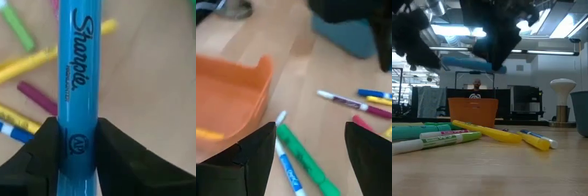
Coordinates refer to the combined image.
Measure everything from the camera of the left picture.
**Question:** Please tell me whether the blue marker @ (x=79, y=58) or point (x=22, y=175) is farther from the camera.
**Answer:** the blue marker @ (x=79, y=58)

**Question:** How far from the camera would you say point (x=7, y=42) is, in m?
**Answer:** 0.212 meters

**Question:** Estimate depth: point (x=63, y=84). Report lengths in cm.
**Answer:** 9.6 centimeters

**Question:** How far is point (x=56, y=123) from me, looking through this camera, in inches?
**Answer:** 3.8 inches

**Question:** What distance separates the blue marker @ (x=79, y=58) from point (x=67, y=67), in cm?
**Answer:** 0.6 centimeters

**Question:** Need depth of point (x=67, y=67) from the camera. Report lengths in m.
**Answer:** 0.095 meters

